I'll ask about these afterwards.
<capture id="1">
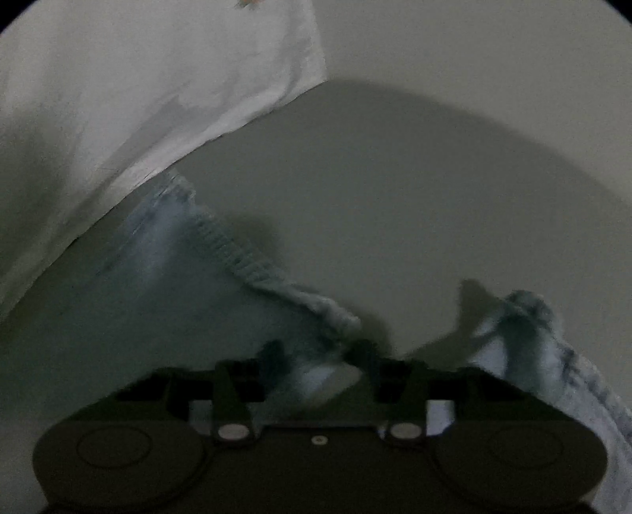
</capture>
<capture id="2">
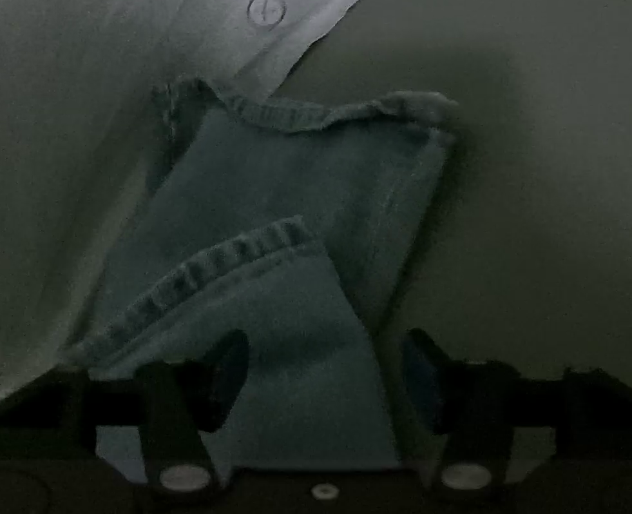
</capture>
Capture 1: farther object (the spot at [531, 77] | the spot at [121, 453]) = spot at [531, 77]
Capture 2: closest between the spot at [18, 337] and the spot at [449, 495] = spot at [449, 495]
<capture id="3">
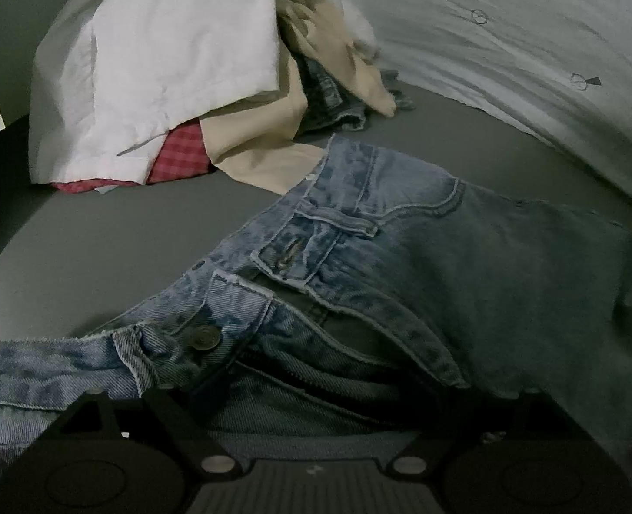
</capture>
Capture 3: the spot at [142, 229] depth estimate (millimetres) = 247
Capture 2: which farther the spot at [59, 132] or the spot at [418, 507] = spot at [59, 132]
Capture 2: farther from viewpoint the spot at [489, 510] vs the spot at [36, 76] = spot at [36, 76]
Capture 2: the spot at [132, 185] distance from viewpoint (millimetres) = 382
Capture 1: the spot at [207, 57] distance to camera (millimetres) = 288
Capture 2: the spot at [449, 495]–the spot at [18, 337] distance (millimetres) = 535
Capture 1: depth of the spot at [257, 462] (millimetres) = 47
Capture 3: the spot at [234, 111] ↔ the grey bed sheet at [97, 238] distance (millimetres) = 166
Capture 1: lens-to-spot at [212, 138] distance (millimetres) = 367
